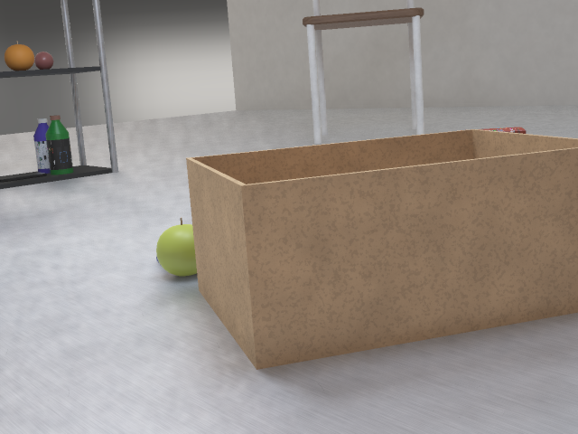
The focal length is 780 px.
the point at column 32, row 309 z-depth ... 96.6 cm.
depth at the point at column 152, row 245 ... 129.7 cm.
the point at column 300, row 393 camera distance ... 65.4 cm.
